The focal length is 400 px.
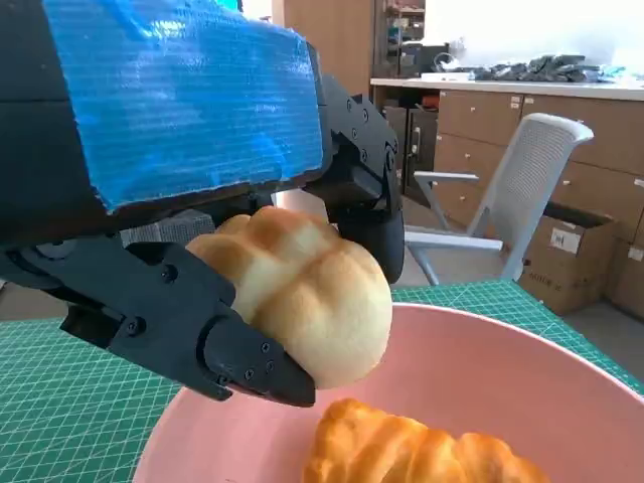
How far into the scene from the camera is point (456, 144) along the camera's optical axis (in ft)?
8.05

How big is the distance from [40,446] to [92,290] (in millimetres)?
265

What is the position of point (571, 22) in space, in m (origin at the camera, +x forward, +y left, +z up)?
(2.056, -1.317, 1.165)

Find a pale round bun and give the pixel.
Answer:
[301,286]

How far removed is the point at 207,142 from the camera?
0.07 m

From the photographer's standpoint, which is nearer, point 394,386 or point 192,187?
point 192,187

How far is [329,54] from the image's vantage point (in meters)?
3.67

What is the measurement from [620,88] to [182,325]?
2.04 m

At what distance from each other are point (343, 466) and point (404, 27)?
12.869 feet

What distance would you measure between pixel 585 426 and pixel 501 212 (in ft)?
3.27

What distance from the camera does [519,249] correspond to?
87.4 cm

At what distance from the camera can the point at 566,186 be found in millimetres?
1788

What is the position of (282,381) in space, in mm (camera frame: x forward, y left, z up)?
(102, 10, -36)

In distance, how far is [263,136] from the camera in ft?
0.25

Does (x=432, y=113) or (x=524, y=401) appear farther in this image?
(x=432, y=113)

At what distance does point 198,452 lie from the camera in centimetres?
16.5

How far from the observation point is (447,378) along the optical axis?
0.735 ft

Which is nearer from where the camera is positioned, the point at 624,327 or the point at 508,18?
the point at 624,327
